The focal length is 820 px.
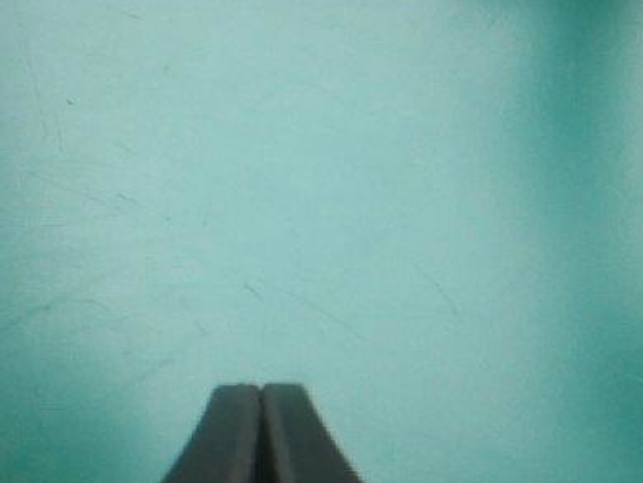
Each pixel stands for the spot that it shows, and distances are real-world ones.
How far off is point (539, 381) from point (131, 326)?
16.7 centimetres

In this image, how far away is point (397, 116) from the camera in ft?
1.146

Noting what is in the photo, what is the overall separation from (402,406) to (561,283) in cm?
8.9

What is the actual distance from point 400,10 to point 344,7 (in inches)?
1.01

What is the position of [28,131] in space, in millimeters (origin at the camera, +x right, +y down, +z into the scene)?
(-111, -42, 303)

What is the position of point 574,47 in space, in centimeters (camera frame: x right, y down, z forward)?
(11.4, -8.8, 38.2)

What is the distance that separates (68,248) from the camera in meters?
0.299

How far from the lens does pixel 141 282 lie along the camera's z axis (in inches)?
11.99

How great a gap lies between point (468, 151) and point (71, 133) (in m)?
0.166

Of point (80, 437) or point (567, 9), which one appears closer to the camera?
point (80, 437)

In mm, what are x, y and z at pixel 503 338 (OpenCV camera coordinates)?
(74, 40, 344)

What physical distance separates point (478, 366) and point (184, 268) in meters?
0.125

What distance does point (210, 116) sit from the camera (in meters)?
0.325

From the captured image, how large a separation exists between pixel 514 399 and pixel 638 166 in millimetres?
123

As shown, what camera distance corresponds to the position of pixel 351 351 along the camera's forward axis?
0.324 metres

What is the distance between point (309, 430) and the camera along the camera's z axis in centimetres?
10.1

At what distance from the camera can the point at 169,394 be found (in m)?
0.300

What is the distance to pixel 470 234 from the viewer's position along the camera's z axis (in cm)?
34.9

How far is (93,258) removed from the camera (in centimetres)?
30.1
